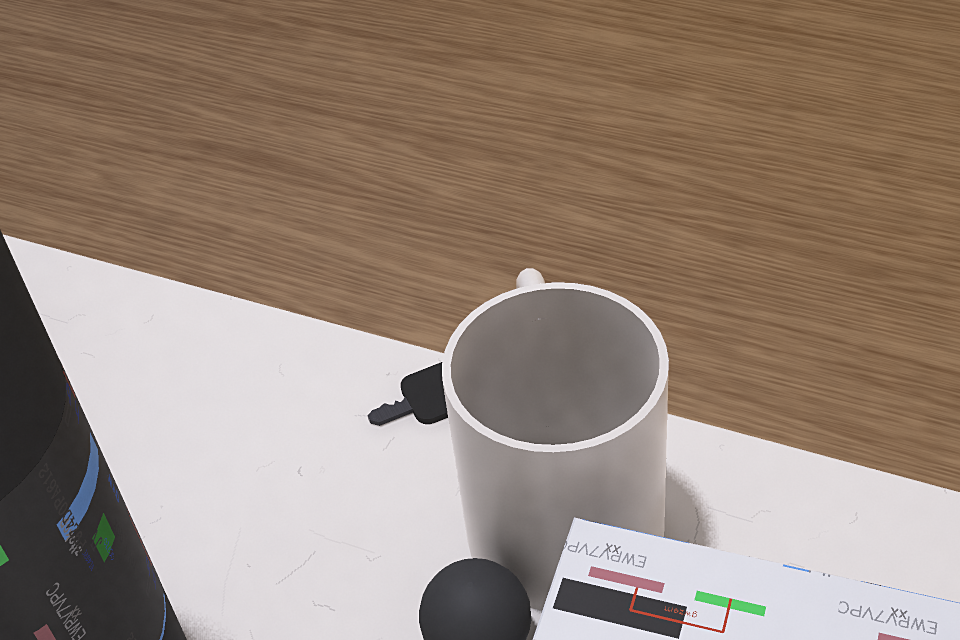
Q: Give the depth of the key at (x=416, y=399) relative to the camera. [inches]
A: 22.8 in from the camera.
Q: i need the depth for point (x=684, y=531)
[inches]
A: I'd say 20.7 in.
Q: From where the camera sits, does the mug at (x=555, y=395) lie nearer than point (x=586, y=482)? Answer yes or no.
A: No.
Q: What is the Euclidean distance between point (x=586, y=482) and the mug at (x=555, y=395), in inches?
A: I'd say 3.3 in.
Q: Need depth of point (x=743, y=124) from the camera. [inches]
A: Somewhere near 80.2 in.
Q: I'd like the distance from the camera to point (x=534, y=590). [inches]
A: Looks like 19.6 in.
Q: what depth is point (x=371, y=184) at
[inches]
A: I'd estimate 79.3 in.
